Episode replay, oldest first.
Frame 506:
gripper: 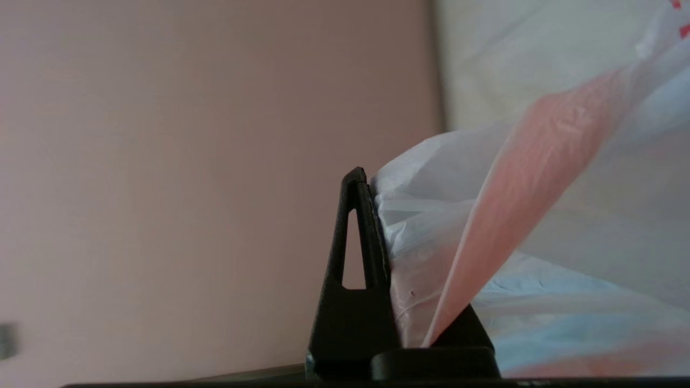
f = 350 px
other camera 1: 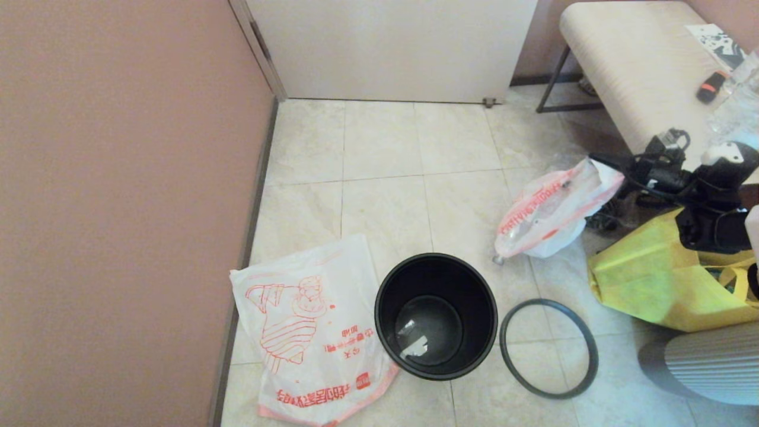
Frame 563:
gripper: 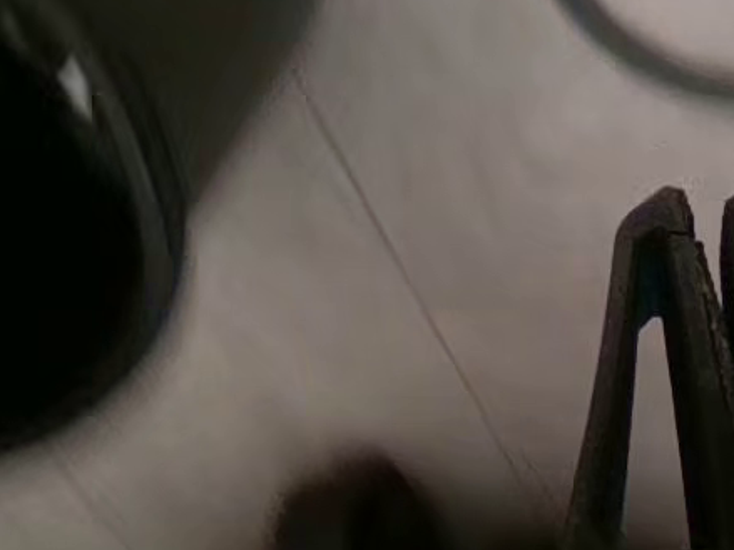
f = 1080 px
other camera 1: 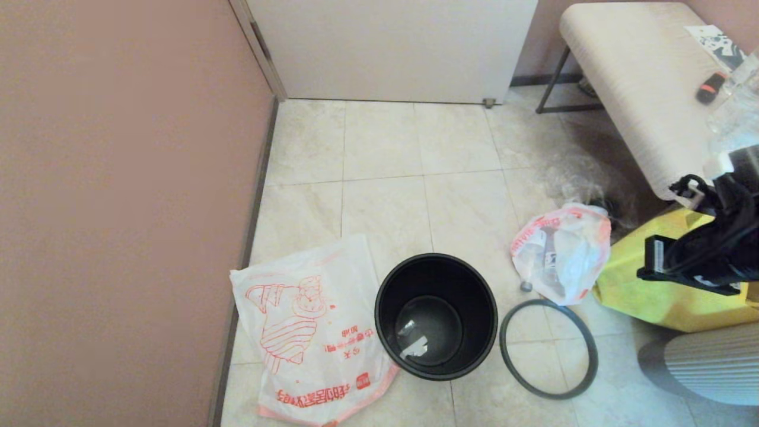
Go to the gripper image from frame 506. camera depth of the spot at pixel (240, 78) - 102 cm
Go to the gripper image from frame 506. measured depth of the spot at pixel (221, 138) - 100 cm
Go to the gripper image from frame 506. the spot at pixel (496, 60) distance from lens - 85 cm
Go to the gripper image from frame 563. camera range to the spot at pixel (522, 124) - 61 cm
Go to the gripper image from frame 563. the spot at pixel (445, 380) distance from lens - 71 cm
